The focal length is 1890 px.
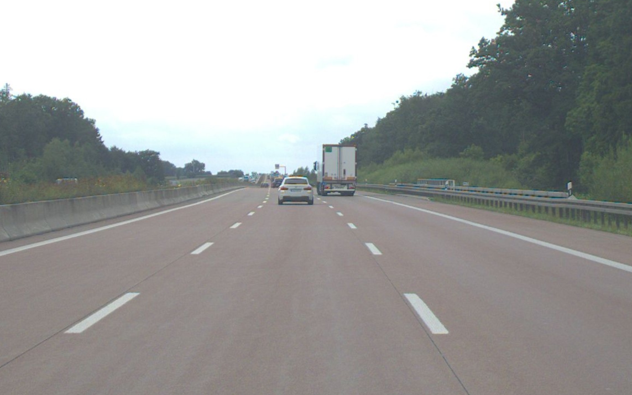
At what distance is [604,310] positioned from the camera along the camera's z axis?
21121 mm

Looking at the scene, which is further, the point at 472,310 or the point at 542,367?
the point at 472,310

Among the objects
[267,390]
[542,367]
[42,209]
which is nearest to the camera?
[267,390]

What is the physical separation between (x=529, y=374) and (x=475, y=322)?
4654 mm

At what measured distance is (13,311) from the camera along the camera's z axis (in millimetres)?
20614

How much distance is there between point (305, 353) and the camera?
52.9 ft

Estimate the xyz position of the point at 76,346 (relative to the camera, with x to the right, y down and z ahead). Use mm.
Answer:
(-2091, 1292, 16559)

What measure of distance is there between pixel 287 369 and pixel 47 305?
7.27 meters

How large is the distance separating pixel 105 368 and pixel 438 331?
462 cm

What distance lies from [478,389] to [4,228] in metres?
28.7

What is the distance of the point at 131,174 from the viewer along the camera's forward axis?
238 ft

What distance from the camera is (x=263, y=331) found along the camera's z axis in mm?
18144

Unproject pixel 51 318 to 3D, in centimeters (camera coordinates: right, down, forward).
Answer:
(-275, 125, 1971)

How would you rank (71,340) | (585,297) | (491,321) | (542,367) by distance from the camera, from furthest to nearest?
(585,297)
(491,321)
(71,340)
(542,367)

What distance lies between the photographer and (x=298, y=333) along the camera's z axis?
17953 millimetres

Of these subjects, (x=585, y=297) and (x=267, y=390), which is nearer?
(x=267, y=390)

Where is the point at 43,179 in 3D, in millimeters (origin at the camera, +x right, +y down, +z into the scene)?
(-7212, -471, 50202)

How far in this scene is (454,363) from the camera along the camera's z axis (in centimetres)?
1525

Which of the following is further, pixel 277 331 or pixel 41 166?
pixel 41 166

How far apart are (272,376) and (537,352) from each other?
2988 mm

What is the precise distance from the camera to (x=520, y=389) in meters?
13.4

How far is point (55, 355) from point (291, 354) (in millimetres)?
1959

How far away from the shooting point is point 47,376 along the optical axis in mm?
14177
